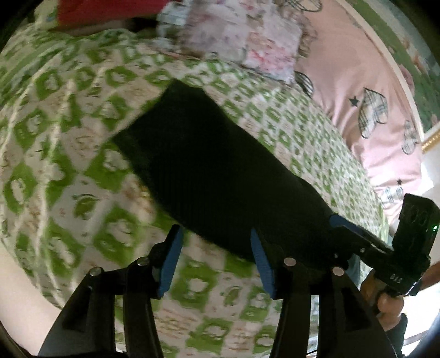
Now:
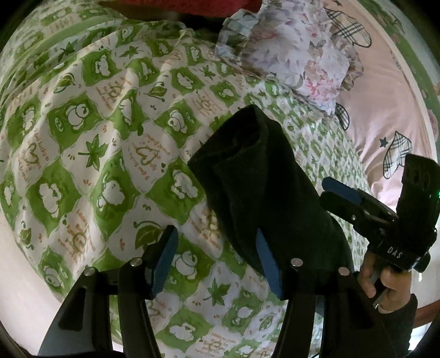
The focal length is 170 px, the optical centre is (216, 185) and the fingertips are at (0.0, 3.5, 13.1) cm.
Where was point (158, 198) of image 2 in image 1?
[93, 174]
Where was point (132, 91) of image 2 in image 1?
[72, 95]
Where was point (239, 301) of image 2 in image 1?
[186, 271]
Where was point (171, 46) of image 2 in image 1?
[109, 52]
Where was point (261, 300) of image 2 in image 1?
[216, 271]
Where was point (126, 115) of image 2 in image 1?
[66, 114]
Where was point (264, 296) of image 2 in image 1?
[219, 266]
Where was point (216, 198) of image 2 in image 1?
[142, 165]
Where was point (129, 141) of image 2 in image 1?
[70, 133]
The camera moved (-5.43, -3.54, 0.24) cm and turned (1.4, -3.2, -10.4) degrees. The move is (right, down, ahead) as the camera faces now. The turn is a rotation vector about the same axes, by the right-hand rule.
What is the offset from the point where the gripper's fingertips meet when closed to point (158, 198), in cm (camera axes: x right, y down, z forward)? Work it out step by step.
Match in image 1: (93, 174)
Lens distortion: too large to triangulate
Depth ≈ 12.4 cm
Right of the camera ≈ -4.4 cm
Down from the camera ≈ 1.1 cm
From the fingertips = (right, down, depth) - fingertips = (-4.4, 1.1, 12.4) - (0.0, 3.5, 13.1) = (-4.4, -2.4, -0.7) cm
Is that point where the fingertips would close? no
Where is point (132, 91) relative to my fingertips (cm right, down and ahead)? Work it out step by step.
Match in image 1: (72, 95)
Lens distortion: too large to triangulate
Depth ≈ 12.1 cm
Right of the camera ≈ -7.4 cm
Down from the camera ≈ -8.3 cm
From the fingertips = (right, down, depth) - fingertips = (-7.4, -8.3, 12.1) - (0.0, 3.5, 13.1) = (-7.4, -11.8, -1.0) cm
Is that point where the fingertips would close? no
